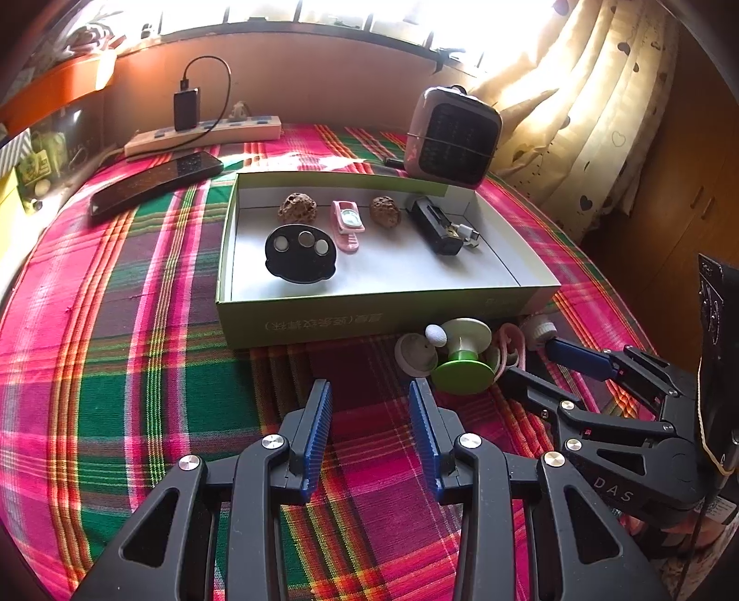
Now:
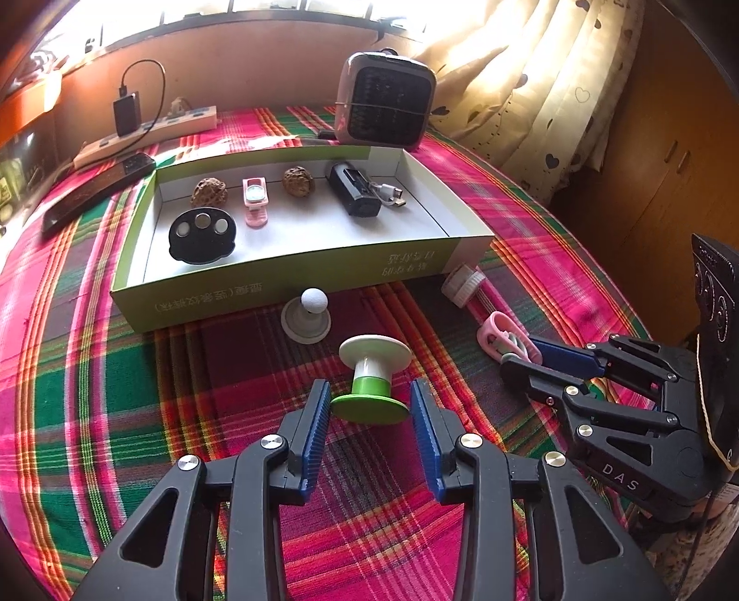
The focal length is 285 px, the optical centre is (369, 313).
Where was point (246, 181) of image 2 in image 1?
[337, 203]
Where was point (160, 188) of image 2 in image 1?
[239, 194]
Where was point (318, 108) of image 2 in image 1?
[375, 133]
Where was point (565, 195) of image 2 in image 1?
[594, 237]
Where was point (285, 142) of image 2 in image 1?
[356, 165]
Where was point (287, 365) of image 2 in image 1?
[397, 394]
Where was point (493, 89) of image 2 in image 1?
[538, 129]
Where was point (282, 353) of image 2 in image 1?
[392, 383]
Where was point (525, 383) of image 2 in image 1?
moved
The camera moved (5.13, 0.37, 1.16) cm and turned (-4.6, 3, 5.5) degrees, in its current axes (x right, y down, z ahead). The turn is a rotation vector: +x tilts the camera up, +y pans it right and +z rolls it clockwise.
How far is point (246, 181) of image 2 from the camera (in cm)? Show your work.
In image 1: (337, 203)
Lens distortion: too large to triangulate
Depth ≈ 18.9 cm
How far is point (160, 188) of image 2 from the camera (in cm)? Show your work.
In image 1: (239, 194)
Lens distortion: too large to triangulate
Depth ≈ 17.7 cm
